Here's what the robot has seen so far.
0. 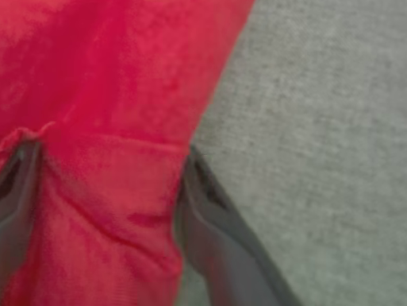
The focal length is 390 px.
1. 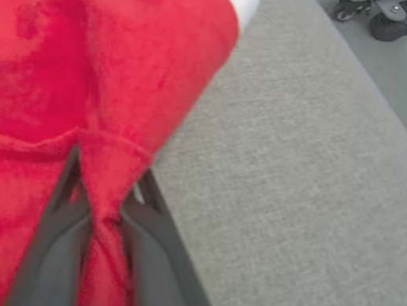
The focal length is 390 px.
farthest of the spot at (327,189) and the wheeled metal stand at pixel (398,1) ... the wheeled metal stand at pixel (398,1)
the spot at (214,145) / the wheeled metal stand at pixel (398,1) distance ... 87 centimetres
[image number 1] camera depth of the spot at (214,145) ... 16 centimetres
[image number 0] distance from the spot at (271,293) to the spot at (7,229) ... 5 centimetres
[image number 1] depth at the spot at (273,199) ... 15 centimetres
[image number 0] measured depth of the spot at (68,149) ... 9 centimetres
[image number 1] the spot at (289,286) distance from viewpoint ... 14 centimetres
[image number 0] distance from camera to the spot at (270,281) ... 7 centimetres
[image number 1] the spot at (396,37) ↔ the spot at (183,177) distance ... 85 centimetres
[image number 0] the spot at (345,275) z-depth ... 10 centimetres
